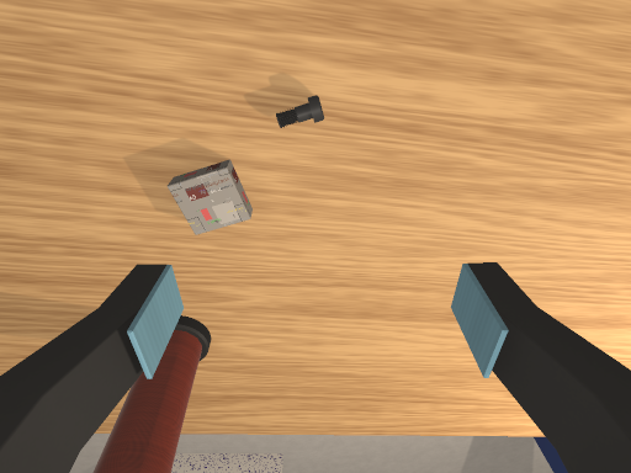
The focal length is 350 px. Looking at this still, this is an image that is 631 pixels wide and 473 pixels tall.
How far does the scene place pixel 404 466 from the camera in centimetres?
230.2

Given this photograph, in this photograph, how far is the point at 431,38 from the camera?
12.97 inches

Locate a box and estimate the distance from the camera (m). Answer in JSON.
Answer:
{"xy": [211, 197], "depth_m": 0.376}

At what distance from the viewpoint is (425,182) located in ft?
1.344

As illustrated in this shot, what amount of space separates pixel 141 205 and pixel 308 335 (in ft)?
0.995

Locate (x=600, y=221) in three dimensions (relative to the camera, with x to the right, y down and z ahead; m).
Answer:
(0.374, -0.020, 0.453)

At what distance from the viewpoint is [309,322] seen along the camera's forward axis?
52.3 centimetres

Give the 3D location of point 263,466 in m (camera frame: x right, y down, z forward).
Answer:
(-0.310, 1.361, 2.047)

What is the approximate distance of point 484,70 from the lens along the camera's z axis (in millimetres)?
347

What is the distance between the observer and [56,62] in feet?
1.059

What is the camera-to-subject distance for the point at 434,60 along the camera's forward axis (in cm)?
34.0

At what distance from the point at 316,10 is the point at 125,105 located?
0.207 metres

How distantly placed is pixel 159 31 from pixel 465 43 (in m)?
0.287

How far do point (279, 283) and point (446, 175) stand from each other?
25.7 cm

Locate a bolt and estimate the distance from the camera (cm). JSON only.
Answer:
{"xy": [302, 112], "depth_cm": 34.0}

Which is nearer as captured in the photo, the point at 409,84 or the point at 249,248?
the point at 409,84

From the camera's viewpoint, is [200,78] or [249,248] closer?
[200,78]

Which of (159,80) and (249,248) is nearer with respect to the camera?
(159,80)

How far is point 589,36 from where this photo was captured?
1.101 ft
